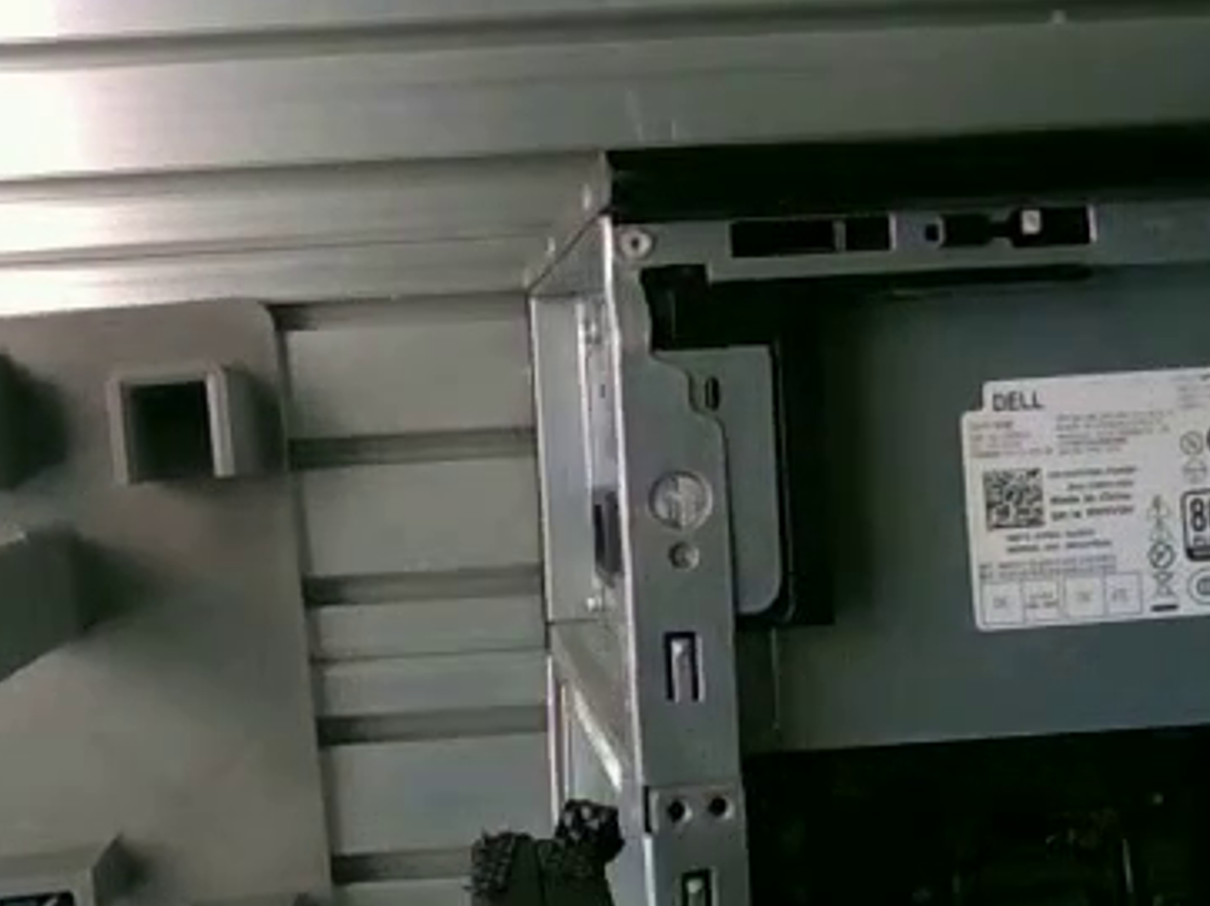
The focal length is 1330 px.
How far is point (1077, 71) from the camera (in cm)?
38.8
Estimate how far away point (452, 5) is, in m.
0.385
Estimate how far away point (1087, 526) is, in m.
0.226
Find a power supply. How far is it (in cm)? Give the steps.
Pixel: (1128, 526)
Opposite edges: (1099, 272), (1122, 726)
Apparent size = √((1122 - 1099)² + (726 - 272)²) = 455 px
Physical size ≈ 7.8 cm
Distance from the camera = focal length · physical size / apparent size = 1330 · 7.8 / 455 = 22.8 cm
